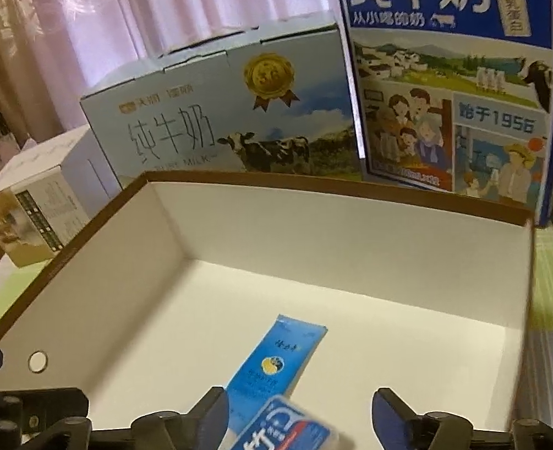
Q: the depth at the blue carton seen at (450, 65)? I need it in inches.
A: Estimated at 13.3in.
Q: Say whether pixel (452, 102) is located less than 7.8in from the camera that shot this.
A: No
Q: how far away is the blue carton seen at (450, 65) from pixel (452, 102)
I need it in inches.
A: Just about 1.5in.
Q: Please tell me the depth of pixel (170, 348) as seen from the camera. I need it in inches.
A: Pixel (170, 348) sits about 14.1in away.
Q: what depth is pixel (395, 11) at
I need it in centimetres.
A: Maybe 34.3cm.
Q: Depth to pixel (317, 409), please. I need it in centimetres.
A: Close to 27.4cm.
